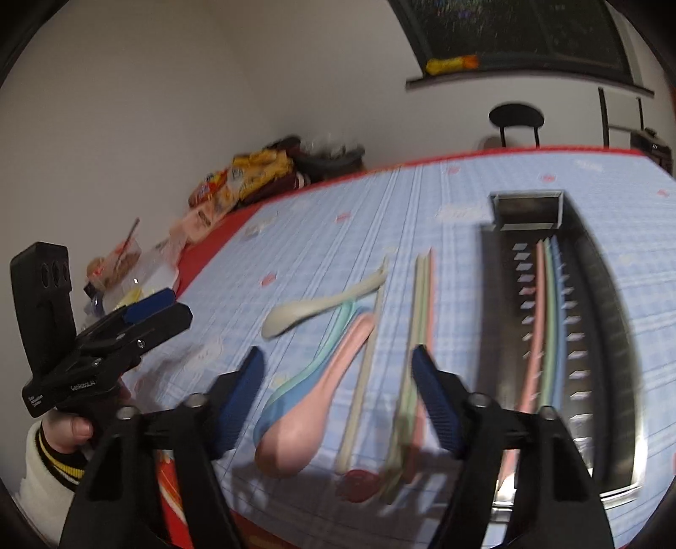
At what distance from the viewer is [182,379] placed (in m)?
0.268

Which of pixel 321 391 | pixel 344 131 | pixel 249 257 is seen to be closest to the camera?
pixel 321 391

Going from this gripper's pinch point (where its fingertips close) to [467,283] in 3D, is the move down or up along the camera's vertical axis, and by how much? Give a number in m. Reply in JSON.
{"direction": "up", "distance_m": 0.034}

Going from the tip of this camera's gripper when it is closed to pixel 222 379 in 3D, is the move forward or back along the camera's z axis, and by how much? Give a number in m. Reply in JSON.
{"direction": "back", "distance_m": 0.045}

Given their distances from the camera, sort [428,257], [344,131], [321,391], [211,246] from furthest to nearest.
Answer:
[344,131] → [211,246] → [428,257] → [321,391]

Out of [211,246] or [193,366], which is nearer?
[193,366]

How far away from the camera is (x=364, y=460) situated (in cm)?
14.0

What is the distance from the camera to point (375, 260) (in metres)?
0.299

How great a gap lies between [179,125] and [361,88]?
830mm

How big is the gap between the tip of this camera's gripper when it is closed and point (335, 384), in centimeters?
7.2

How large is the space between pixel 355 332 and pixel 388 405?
2.66 inches

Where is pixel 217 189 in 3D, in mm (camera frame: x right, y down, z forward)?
(-404, -312, 784)

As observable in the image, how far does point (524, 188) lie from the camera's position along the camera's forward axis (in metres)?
0.292

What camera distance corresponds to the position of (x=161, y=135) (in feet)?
2.237

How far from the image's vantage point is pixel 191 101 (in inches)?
30.47

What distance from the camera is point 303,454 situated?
14.7 cm

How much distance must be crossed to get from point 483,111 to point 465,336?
1.214 m

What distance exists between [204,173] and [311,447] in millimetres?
1044

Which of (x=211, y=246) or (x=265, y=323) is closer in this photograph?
(x=265, y=323)

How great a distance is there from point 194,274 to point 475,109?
127.8 cm

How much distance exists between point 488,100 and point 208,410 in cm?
135.6

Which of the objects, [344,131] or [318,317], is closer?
[318,317]

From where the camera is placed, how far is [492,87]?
2.505 feet

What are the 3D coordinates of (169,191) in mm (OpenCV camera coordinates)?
(-592, -318, 748)

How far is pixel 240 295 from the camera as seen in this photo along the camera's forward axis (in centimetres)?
36.3

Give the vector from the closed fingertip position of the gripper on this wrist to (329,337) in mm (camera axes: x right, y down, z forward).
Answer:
(-7, 14, 101)

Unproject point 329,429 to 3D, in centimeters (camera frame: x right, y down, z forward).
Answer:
(-0.5, 10.8, 16.7)
